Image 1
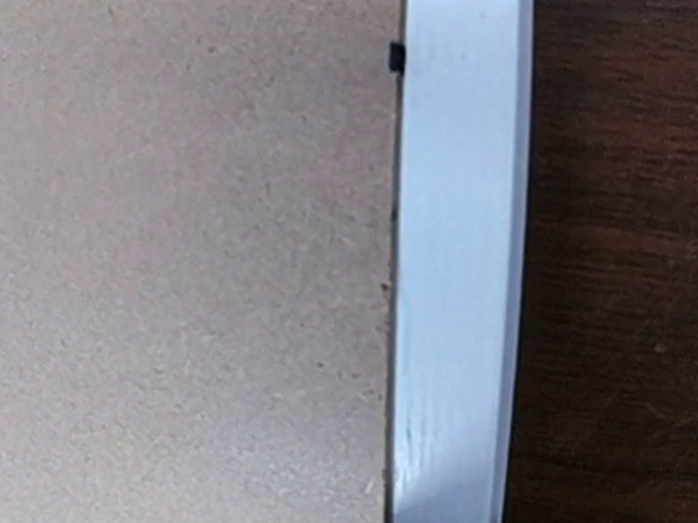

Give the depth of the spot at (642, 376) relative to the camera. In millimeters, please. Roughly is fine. 84 millimeters
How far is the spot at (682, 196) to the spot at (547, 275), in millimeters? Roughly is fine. 24 millimeters
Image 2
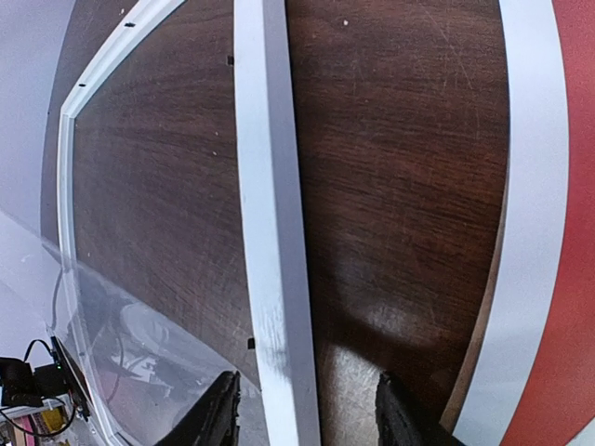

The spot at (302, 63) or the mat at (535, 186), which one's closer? the mat at (535, 186)
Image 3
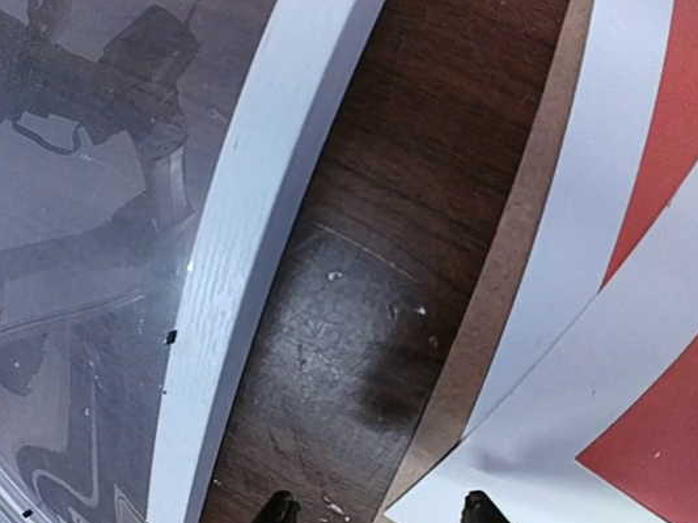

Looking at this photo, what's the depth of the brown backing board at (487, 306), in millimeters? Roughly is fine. 92 millimeters
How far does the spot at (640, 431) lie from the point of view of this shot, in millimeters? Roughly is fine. 84 millimeters
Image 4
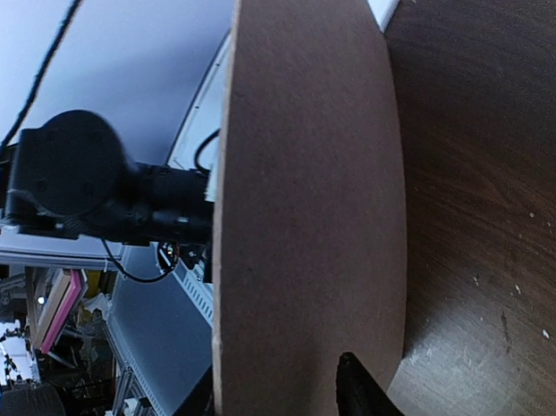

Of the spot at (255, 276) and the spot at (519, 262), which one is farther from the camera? the spot at (519, 262)
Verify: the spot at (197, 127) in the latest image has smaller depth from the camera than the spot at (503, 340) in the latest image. no
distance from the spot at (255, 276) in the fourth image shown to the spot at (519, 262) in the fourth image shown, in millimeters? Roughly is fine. 299 millimeters
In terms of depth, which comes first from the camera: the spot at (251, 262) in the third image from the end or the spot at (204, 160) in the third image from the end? the spot at (251, 262) in the third image from the end
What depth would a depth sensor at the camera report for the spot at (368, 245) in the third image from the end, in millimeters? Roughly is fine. 97 millimeters
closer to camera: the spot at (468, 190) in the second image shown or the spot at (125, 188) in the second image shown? the spot at (468, 190) in the second image shown
